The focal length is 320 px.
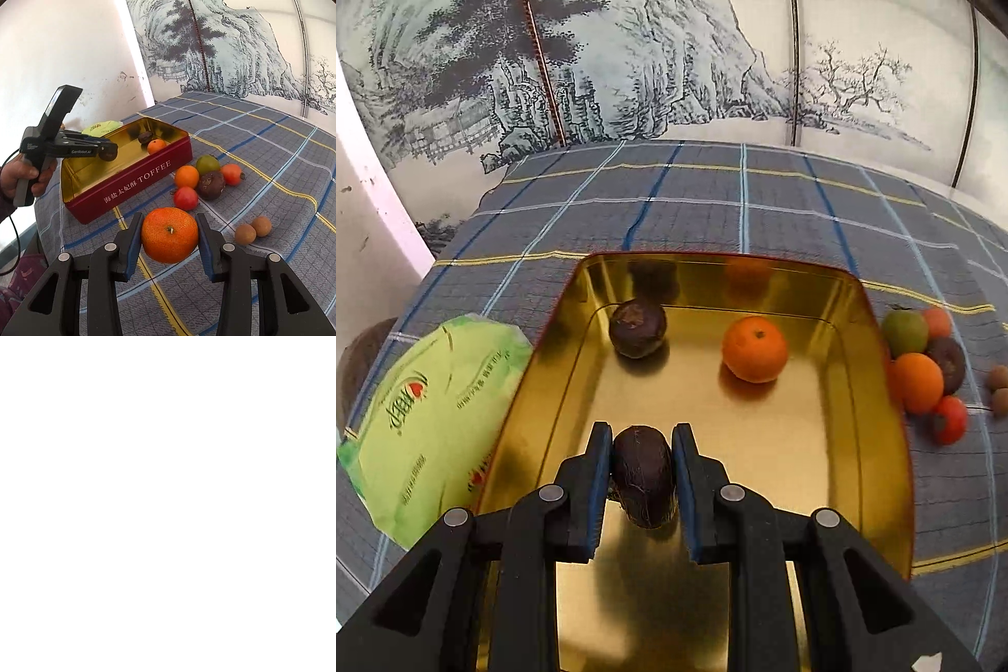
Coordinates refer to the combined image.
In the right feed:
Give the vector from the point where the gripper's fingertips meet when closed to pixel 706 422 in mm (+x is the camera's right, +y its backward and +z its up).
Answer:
(31, -43, -6)

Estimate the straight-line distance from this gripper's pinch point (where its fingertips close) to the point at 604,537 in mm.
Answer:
62

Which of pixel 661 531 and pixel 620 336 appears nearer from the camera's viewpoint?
pixel 661 531

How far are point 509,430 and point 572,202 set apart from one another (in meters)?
0.31

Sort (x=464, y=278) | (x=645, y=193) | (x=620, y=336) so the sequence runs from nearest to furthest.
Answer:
(x=620, y=336) < (x=464, y=278) < (x=645, y=193)

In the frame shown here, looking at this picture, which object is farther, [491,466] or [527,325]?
[527,325]

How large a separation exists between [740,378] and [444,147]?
784mm

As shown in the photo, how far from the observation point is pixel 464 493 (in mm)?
110

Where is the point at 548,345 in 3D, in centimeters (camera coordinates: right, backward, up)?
(-6.3, -15.7, -0.5)

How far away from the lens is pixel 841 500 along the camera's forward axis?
136 mm

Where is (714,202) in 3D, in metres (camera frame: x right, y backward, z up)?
(0.049, -0.324, 0.145)

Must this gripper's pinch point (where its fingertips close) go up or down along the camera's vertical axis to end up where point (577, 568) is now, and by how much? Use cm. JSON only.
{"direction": "down", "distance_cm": 7.3}

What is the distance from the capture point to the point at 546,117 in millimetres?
504

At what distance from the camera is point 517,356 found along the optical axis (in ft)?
0.48

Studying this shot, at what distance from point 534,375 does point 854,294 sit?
0.19 m

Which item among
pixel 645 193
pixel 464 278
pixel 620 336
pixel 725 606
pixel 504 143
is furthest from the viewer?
pixel 504 143

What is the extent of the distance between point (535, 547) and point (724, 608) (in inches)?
4.42

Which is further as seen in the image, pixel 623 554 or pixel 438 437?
pixel 623 554

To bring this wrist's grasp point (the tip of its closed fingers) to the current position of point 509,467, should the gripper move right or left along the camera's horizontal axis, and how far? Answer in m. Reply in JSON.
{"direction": "left", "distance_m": 0.060}

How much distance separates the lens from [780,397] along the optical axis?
0.584ft

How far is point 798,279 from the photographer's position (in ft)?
0.61

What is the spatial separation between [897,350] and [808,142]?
1.993 ft

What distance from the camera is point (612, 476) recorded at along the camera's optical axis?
103 mm

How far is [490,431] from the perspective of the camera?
0.410ft

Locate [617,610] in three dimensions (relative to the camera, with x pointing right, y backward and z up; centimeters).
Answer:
(-2.3, -10.7, -13.0)

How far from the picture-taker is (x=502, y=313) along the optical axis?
0.23m

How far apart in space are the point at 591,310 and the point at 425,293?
22.1 cm
